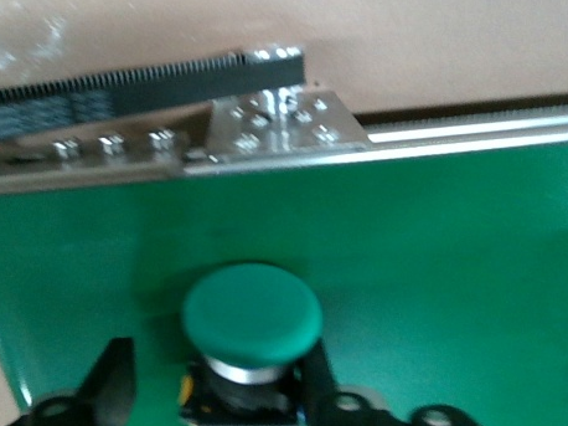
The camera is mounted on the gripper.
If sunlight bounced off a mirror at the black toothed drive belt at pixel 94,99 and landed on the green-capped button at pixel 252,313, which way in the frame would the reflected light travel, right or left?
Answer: right
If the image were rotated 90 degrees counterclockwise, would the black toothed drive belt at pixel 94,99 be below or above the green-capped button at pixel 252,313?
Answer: below
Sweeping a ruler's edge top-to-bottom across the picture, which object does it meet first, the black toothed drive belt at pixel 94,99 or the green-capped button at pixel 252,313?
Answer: the black toothed drive belt
